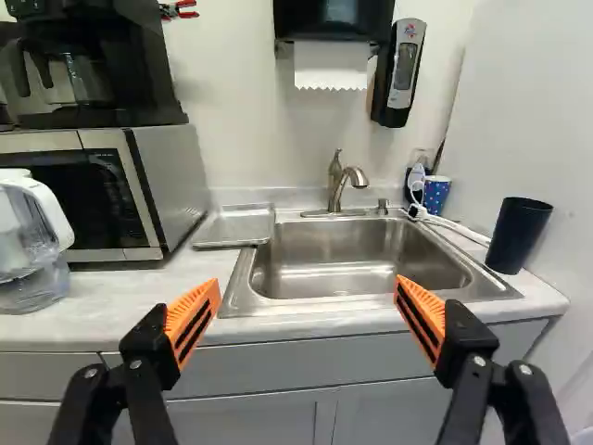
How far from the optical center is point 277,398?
19.22 inches

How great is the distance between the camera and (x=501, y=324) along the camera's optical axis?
45.2cm

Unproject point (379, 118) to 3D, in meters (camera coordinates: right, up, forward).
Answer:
(0.260, 0.397, 0.777)

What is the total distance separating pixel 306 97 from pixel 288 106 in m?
0.07

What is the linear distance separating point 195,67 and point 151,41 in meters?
0.20

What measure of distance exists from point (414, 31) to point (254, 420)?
1.15 metres

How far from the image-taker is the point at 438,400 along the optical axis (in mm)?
565

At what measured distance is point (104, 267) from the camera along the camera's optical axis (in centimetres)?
55.3

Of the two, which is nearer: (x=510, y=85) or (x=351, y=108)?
(x=510, y=85)

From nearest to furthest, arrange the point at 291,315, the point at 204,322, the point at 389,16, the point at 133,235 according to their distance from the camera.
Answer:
the point at 204,322, the point at 291,315, the point at 133,235, the point at 389,16

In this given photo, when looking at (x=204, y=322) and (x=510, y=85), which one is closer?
(x=204, y=322)

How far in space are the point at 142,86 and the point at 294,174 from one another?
52.5cm

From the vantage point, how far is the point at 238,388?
0.46m

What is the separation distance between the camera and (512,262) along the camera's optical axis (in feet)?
1.67

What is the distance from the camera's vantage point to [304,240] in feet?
2.76

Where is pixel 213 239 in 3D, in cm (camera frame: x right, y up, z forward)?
(-26.5, -2.5, 63.9)

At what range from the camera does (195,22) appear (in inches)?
25.98

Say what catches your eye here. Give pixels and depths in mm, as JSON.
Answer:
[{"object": "sink", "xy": [351, 263], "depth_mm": 875}, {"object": "soap dispenser", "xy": [404, 74], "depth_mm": 695}, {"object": "pale countertop", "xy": [111, 298], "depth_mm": 459}, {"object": "towel dispenser", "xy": [333, 19], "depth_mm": 524}, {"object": "faucet", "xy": [338, 189], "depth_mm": 782}, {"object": "microwave", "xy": [181, 181], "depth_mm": 629}]
